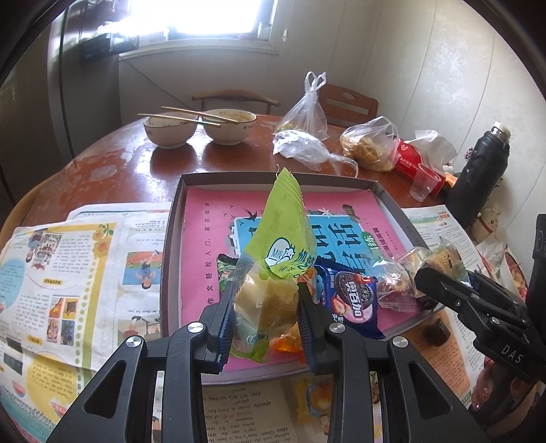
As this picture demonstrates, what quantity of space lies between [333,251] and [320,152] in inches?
8.25

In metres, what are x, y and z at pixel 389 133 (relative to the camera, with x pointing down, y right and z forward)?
(-0.250, 0.301, 0.424)

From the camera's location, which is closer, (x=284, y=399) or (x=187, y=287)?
(x=284, y=399)

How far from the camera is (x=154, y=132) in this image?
32.4 centimetres

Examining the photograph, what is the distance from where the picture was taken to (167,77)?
866 mm

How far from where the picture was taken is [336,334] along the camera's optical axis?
64 millimetres

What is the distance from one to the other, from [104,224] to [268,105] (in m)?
1.219

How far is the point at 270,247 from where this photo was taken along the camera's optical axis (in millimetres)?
83

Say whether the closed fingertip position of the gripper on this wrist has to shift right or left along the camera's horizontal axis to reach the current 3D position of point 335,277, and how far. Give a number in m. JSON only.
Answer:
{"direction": "right", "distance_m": 0.060}

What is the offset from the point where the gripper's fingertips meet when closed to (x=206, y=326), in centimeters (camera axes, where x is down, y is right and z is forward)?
(0.1, -2.3, -5.8)

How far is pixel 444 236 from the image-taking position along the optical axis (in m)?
0.331

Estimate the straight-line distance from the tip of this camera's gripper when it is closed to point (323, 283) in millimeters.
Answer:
72

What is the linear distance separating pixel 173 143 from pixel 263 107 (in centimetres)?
101.7

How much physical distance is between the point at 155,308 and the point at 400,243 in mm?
320

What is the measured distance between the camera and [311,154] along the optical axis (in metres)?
0.369

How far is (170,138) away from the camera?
0.346 metres

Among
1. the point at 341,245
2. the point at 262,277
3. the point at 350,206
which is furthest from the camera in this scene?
the point at 350,206

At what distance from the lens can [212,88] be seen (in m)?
1.003

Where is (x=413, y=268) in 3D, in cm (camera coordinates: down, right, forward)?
(3.7, 15.3, 18.5)

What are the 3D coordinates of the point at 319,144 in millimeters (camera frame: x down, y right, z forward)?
(-165, 94, 359)

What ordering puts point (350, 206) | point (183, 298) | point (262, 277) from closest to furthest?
1. point (262, 277)
2. point (183, 298)
3. point (350, 206)

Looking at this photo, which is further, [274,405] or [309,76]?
[309,76]

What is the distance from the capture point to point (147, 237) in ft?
0.720

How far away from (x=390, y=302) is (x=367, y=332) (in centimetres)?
4.8

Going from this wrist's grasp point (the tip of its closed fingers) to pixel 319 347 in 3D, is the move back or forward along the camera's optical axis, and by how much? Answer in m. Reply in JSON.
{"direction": "back", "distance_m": 0.069}

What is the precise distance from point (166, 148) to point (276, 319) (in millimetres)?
416
